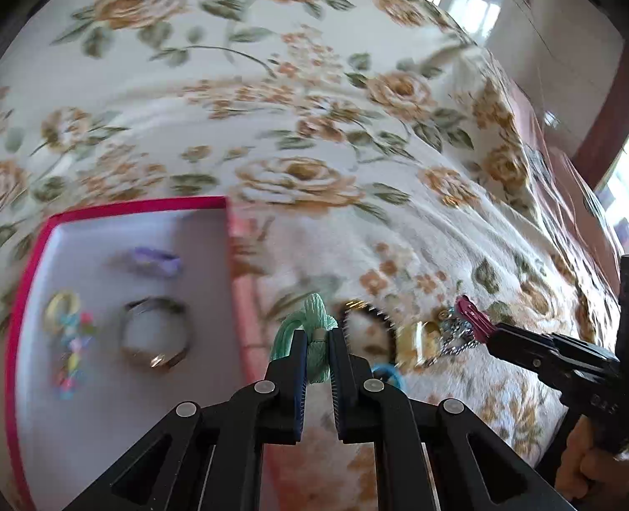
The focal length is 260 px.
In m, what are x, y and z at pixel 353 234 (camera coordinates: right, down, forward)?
(0.040, -0.021, 0.264)

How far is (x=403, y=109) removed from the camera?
1.661 ft

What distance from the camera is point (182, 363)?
0.501 ft

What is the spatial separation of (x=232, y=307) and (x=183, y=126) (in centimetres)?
30.9

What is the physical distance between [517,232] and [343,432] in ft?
1.657

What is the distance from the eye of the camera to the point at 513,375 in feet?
0.612

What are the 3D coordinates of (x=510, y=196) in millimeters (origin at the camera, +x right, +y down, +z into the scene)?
(474, -152, 484)

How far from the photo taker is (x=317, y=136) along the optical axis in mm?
384

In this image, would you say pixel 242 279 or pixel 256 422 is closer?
pixel 256 422

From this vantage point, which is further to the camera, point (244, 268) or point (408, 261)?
point (408, 261)

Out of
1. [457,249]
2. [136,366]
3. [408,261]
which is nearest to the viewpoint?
[136,366]

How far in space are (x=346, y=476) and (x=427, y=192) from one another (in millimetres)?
371

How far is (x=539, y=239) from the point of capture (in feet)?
1.349

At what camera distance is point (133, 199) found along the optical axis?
23.7 cm

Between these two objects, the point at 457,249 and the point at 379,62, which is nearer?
the point at 457,249

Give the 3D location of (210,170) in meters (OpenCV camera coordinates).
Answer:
(-0.123, -0.103, 0.280)

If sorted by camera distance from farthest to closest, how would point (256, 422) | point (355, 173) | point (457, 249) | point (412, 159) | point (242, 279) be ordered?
point (412, 159) > point (355, 173) > point (457, 249) > point (242, 279) > point (256, 422)

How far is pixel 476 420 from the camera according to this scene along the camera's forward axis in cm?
5.3

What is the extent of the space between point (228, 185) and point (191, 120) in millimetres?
180

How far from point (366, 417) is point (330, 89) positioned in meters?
0.538

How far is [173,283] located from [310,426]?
0.498ft

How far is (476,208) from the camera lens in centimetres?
38.0

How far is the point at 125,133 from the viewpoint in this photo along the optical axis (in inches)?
11.45
